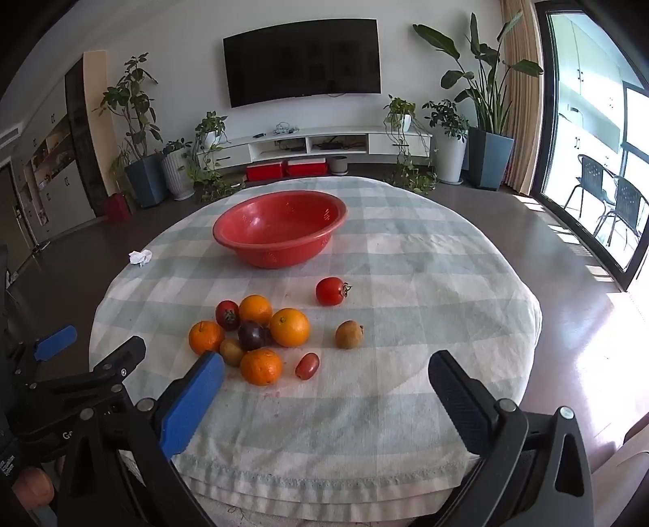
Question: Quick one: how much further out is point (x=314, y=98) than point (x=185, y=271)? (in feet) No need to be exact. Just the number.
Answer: 5

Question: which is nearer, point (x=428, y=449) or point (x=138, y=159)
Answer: point (x=428, y=449)

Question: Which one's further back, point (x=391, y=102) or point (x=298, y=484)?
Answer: point (x=391, y=102)

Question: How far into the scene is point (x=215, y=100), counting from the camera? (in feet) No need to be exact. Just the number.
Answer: 6

